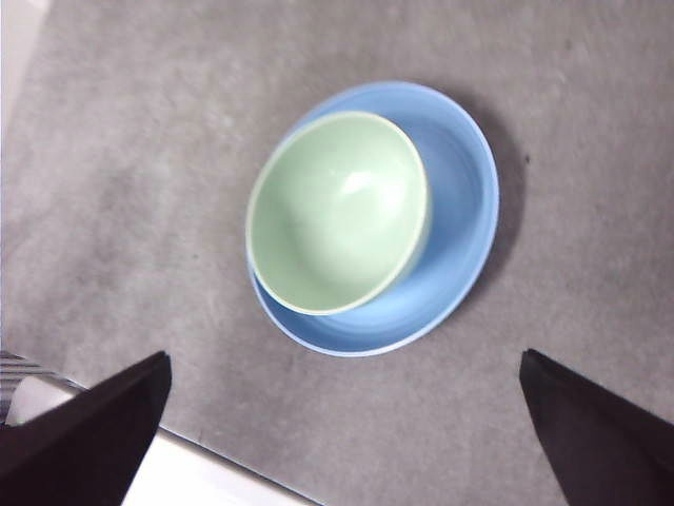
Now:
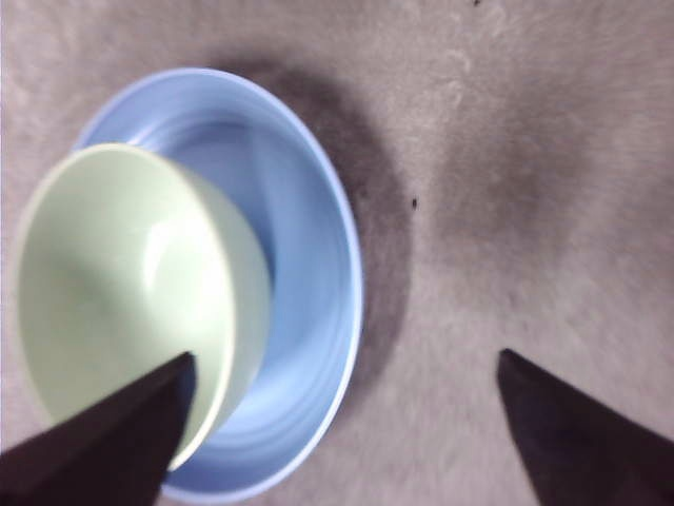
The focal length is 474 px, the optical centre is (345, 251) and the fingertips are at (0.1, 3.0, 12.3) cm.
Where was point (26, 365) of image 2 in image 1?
[253, 258]
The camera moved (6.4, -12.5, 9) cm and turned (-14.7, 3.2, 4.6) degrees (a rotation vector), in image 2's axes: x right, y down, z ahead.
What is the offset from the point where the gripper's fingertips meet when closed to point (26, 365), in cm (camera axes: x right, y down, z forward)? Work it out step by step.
In image 1: (253, 258)
Lens distortion: small
Without the rotation = (253, 258) rotated by (14.7, -3.2, -4.6) degrees = (218, 142)
Shift in y = 142 - 365 = -223 px
Pixels from centre = 142 - 251 = -109 px
Depth = (focal length * move down - pixels from centre * move ahead) / shift = (474 * (-12.5) - (-109) * 9) / (-223) = (-5925 - (-981)) / (-223) = -4944 / (-223) = 22.2 cm
Right of the camera = (x - centre x) * depth / focal length = (26 - 345) * 22.2 / 474 = -14.9 cm
Down from the camera = (y - centre y) * depth / focal length = (365 - 251) * 22.2 / 474 = 5.3 cm
From the fingertips = (right, down, depth) - fingertips = (-14.9, 5.3, 22.2) - (0.1, 3.0, 12.3) = (-15.0, 2.3, 9.9) cm
Would the fingertips close on that exact spot? no
